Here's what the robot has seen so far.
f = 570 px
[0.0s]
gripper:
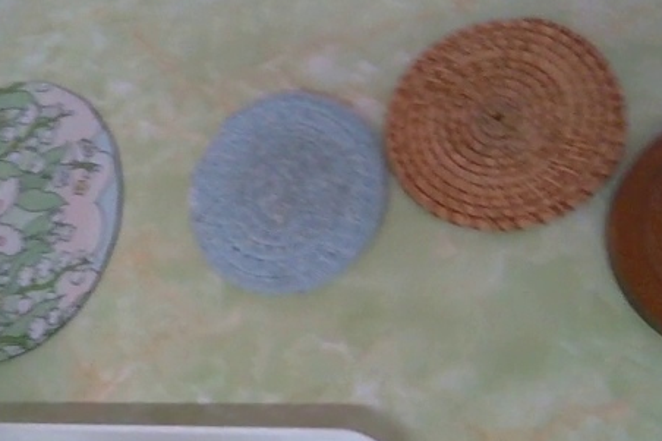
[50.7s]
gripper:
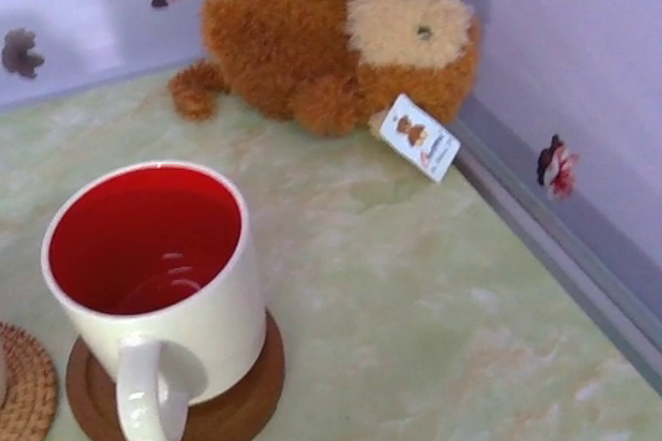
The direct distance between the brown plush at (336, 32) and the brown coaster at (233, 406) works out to ten inches.
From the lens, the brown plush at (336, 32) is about fourteen inches away.
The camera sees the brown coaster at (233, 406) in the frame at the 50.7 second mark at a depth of eleven inches.
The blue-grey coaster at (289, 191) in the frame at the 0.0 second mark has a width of four inches.
